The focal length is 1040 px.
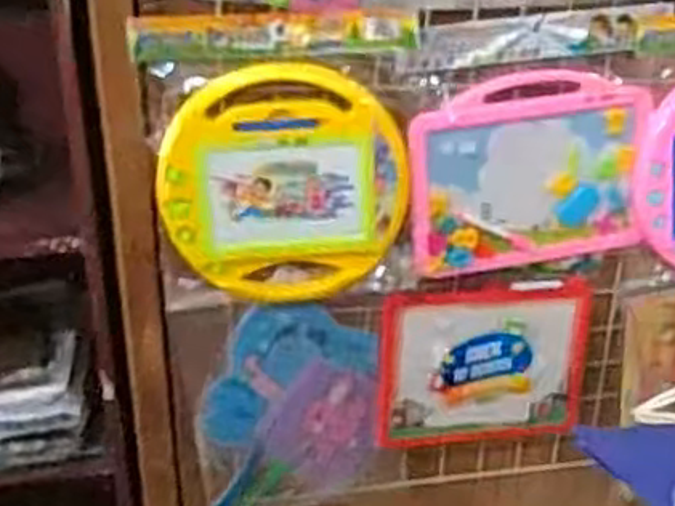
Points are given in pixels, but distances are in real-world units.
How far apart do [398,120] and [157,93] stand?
0.893 feet

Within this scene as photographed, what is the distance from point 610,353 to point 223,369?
0.52 metres

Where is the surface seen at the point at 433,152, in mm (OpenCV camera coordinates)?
(116, -119, 1248)

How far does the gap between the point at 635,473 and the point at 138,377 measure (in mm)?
856

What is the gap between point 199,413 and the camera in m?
1.36

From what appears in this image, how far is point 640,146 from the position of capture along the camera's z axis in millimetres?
1262

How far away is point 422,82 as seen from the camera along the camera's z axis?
1.21 meters

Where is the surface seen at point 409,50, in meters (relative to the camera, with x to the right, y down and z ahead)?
(0.083, -0.227, 1.190)

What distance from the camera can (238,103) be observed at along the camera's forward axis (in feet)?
3.87

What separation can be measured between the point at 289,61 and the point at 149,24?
0.501 ft

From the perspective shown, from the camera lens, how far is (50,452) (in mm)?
1359

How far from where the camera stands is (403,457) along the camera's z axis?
1440 millimetres

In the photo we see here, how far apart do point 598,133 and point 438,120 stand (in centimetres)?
19.9

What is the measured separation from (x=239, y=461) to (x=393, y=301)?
12.01 inches

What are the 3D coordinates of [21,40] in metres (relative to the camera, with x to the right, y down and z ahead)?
(-0.375, -0.252, 1.304)

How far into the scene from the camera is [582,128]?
4.106 feet

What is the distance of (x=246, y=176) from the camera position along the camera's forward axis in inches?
47.80

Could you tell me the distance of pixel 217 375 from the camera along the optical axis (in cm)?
134.0
